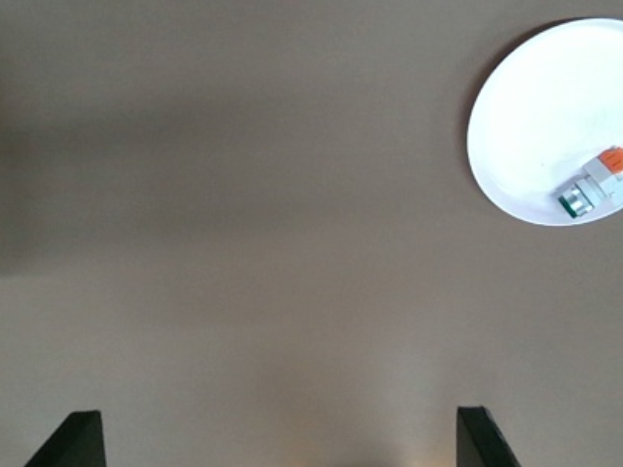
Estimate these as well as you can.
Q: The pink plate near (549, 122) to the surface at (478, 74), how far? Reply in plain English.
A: roughly 7.7 centimeters
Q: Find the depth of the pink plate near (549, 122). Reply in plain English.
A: I'd say 50.5 centimeters.
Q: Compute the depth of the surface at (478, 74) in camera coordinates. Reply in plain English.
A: Roughly 49.1 centimeters.
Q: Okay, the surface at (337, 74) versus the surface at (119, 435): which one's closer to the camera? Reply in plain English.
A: Closer: the surface at (337, 74)
